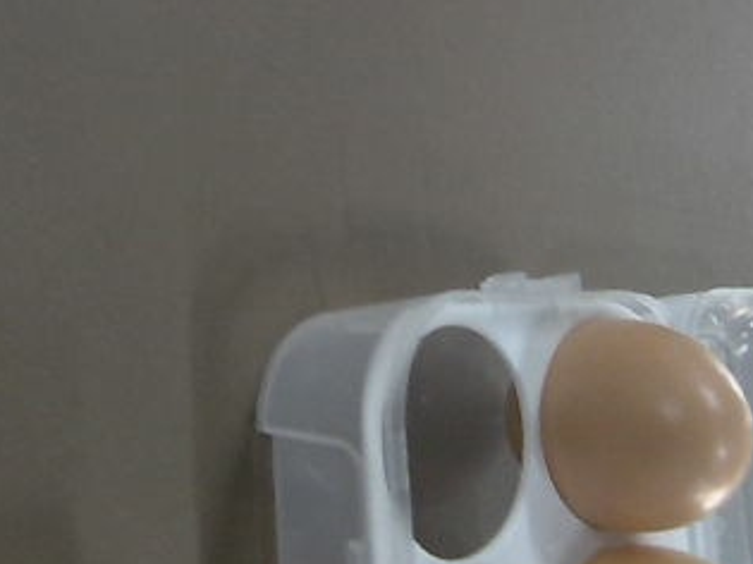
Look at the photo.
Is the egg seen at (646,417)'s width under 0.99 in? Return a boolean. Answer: False
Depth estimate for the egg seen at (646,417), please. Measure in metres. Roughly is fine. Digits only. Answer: 0.21
